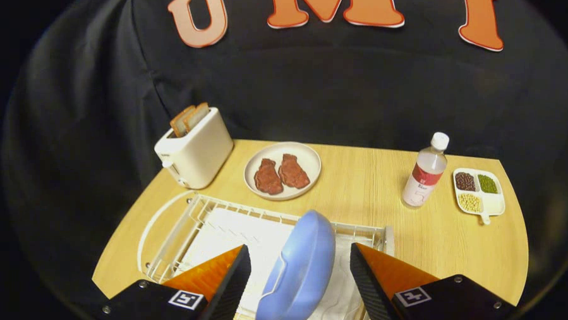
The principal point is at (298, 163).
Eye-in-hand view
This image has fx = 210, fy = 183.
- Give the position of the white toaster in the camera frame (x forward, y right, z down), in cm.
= (46.0, -25.1, -1.9)
